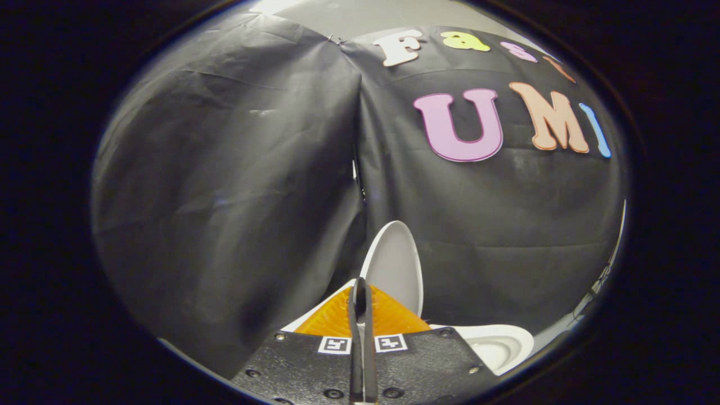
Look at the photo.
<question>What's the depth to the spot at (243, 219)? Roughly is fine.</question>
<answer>30 cm</answer>
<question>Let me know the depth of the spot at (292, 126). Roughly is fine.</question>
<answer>41 cm</answer>
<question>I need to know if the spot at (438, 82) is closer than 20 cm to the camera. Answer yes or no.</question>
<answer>No</answer>
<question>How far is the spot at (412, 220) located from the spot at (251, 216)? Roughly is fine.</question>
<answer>45 cm</answer>
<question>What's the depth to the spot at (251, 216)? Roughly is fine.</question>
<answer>31 cm</answer>
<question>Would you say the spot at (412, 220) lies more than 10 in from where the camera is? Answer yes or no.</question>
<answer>Yes</answer>
